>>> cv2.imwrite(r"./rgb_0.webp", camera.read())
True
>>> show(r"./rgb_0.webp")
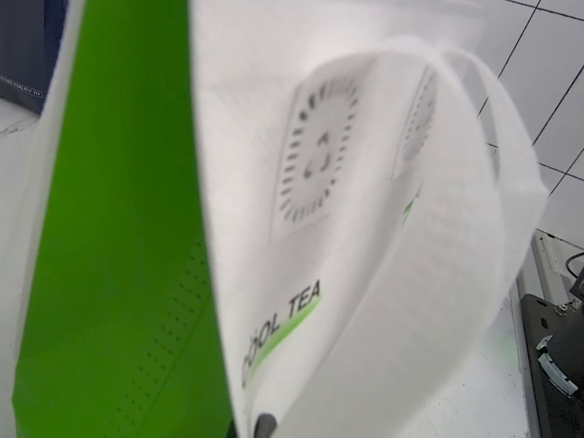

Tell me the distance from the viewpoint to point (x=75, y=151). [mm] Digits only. 68
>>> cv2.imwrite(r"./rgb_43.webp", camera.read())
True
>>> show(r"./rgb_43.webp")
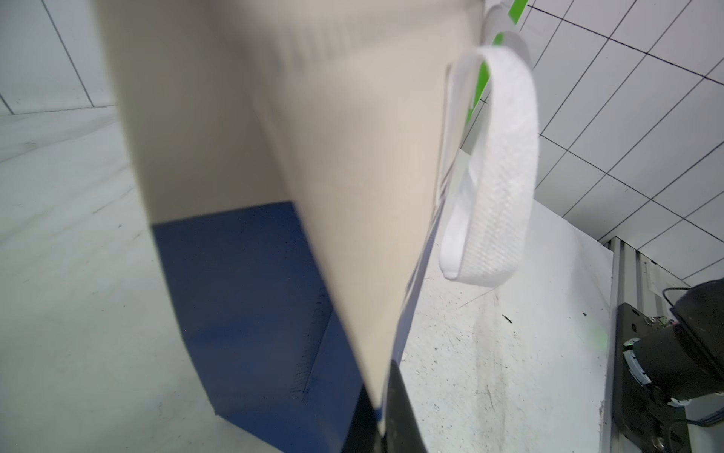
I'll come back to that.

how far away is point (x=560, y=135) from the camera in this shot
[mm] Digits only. 509
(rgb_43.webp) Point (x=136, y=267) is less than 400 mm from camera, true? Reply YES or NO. YES
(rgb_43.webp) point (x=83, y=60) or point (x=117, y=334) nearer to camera point (x=117, y=334)
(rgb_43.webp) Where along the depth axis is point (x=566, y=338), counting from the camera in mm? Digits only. 318
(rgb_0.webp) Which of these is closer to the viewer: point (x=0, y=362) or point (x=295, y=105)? point (x=295, y=105)
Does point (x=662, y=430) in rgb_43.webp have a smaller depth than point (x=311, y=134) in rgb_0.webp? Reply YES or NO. NO
